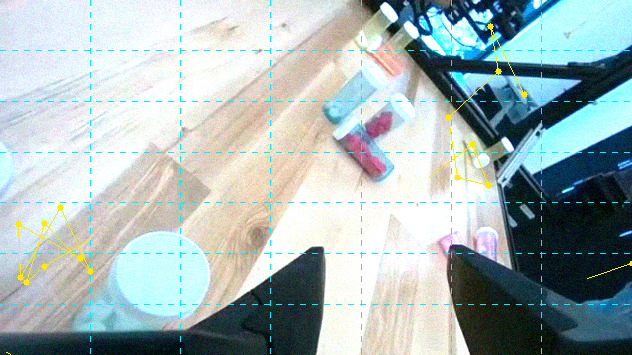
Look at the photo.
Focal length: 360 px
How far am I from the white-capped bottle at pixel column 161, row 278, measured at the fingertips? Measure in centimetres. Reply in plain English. That's about 6.6 cm.
